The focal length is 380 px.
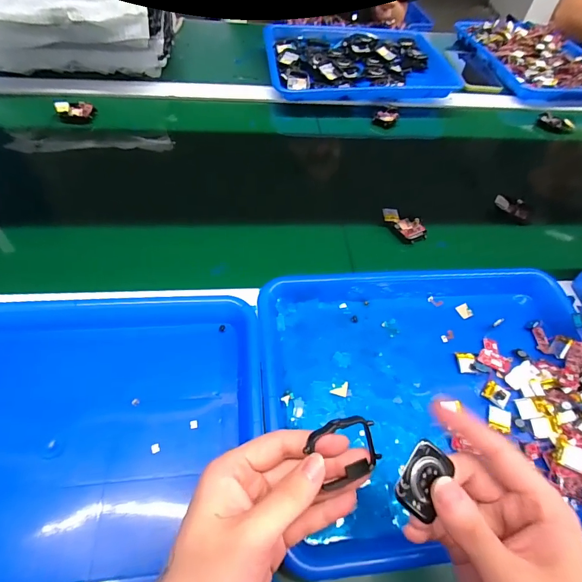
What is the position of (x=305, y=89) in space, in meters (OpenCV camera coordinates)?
(0.025, -0.335, 0.626)

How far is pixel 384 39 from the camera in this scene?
0.717 meters

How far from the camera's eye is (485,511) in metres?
0.232

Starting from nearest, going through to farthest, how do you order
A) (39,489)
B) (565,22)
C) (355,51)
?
1. (39,489)
2. (355,51)
3. (565,22)

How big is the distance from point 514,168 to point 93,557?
1.565m

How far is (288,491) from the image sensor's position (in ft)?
0.692

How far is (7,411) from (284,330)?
0.988 feet

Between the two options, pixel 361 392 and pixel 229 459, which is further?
pixel 361 392

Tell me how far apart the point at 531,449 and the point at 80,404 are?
1.552ft

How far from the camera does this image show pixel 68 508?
404 millimetres

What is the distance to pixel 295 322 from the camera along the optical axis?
1.244 feet

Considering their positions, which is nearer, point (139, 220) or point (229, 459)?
point (229, 459)

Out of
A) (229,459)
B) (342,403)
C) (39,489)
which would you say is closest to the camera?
(229,459)

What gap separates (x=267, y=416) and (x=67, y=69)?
2.134ft

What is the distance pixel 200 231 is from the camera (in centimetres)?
132.7

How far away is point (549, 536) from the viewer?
7.78 inches

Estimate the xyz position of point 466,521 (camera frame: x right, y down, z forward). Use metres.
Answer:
(0.093, 0.122, 0.200)

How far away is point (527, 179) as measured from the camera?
1.328 meters

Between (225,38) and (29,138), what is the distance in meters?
0.422

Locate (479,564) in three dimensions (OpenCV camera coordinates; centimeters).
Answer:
(9.6, 14.0, 19.2)

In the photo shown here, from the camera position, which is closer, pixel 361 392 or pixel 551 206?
pixel 361 392

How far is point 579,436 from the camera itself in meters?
0.330

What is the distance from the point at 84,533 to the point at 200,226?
1.039m
